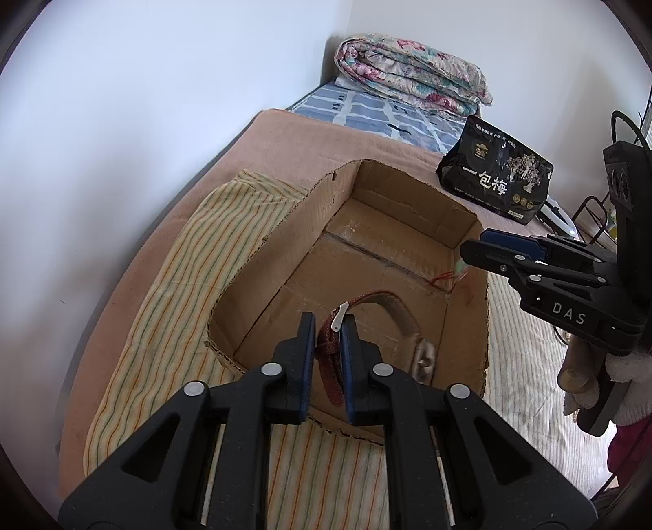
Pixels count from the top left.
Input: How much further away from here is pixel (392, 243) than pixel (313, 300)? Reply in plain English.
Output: The gap is 6 centimeters.
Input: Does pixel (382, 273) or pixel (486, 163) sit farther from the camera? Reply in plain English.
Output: Pixel (486, 163), it's more distant.
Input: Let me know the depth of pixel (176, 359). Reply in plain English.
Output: Around 16 centimeters.
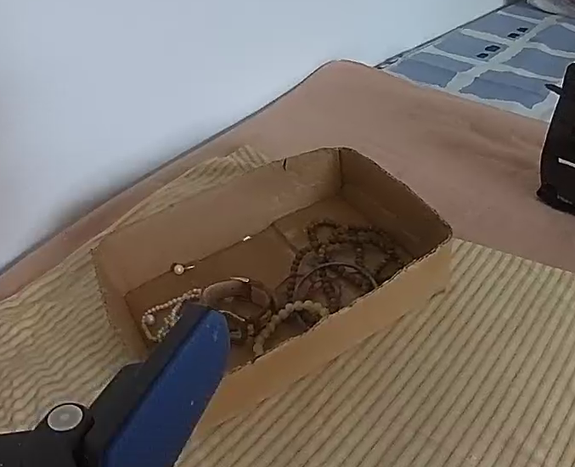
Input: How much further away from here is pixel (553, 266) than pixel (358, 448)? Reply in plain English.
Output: The gap is 10 centimeters.
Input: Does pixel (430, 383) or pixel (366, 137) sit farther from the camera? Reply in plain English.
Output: Pixel (366, 137), it's more distant.
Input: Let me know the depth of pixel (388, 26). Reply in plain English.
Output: Around 85 centimeters.
